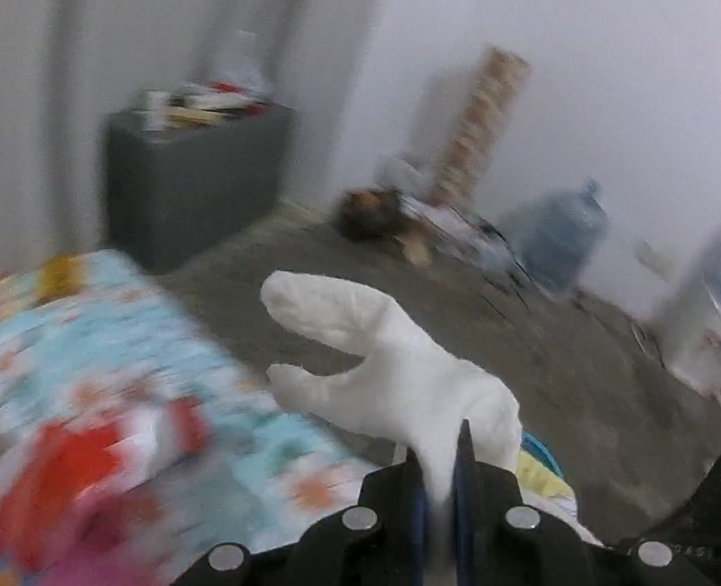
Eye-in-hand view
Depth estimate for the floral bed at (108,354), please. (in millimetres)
It's 300 mm away.

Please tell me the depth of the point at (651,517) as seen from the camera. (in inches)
It's 29.3 in away.

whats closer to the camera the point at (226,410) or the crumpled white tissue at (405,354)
The nearer one is the crumpled white tissue at (405,354).

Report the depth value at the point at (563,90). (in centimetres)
It's roughly 128.0 cm from the lens.

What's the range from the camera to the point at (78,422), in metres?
0.246 m or so.

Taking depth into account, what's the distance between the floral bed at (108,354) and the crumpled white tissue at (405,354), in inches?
Looks like 11.3 in.

